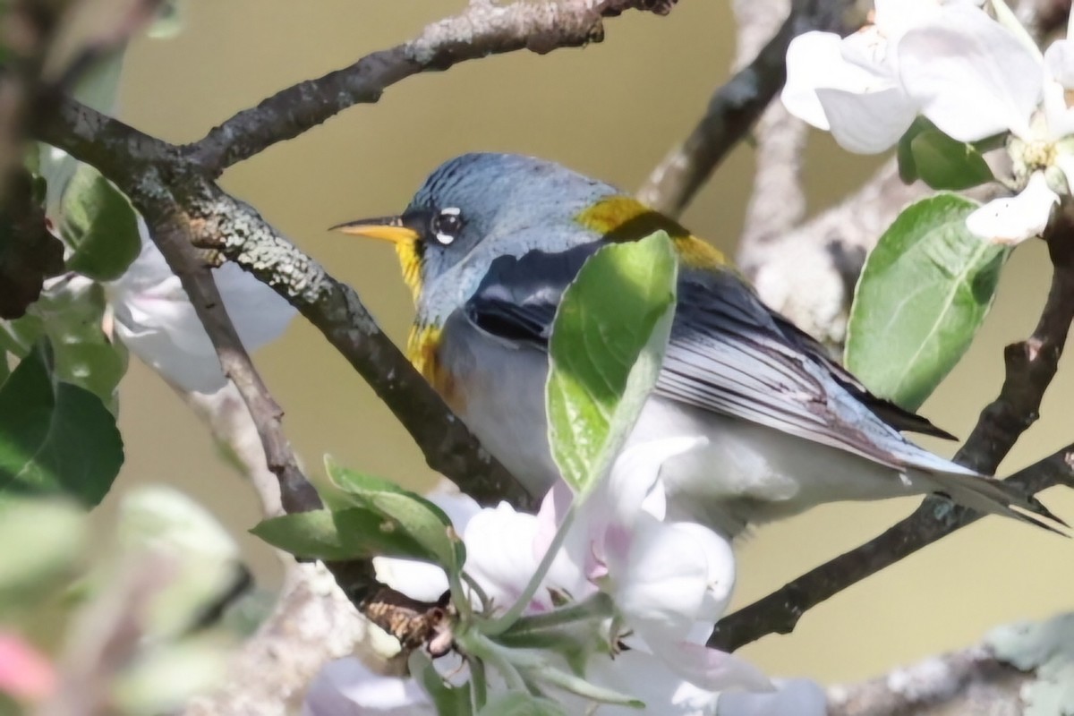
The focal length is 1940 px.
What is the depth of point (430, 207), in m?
0.299
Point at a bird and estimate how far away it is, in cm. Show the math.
Location: (703, 378)
Edge pixels: (333, 227), (1052, 528)
Size in pixels = √((1052 - 333)² + (528 - 227)²) = 779 px
Physical size ≈ 10.2 cm
Depth = focal length · physical size / size in pixels = 1940 · 10.2 / 779 = 25.4 cm
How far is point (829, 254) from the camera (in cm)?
26.3
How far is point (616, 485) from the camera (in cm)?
15.2
